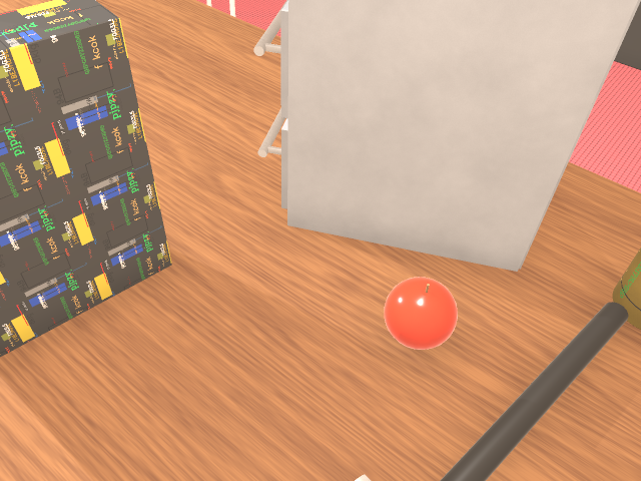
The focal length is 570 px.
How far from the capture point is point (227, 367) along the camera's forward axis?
1.758 ft

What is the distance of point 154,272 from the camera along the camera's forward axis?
0.61 metres

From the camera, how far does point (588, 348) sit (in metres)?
0.54

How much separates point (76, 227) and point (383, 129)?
298 millimetres

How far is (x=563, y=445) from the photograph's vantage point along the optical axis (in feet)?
1.63

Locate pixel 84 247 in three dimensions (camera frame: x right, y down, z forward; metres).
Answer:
(-0.218, 0.006, 0.525)

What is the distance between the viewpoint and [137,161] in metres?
0.51

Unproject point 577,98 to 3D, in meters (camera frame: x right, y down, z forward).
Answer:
(0.219, -0.121, 0.483)

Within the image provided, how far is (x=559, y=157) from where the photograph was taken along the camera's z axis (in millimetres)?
526

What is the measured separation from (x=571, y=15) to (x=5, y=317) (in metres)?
0.54

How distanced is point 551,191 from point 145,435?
0.44 m

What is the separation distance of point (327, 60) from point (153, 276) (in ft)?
0.95

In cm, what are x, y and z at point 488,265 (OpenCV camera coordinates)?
(19.0, 2.8, 64.2)

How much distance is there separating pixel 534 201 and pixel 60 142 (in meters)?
0.44

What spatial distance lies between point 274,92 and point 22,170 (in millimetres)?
497

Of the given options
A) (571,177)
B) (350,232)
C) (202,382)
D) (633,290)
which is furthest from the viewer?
(571,177)

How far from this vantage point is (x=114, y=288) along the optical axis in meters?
0.58

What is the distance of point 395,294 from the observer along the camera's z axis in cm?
53.8

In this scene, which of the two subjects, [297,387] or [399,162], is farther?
[399,162]

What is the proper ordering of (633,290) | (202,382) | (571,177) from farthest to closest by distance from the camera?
(571,177) → (633,290) → (202,382)

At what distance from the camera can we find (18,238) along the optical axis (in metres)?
0.47
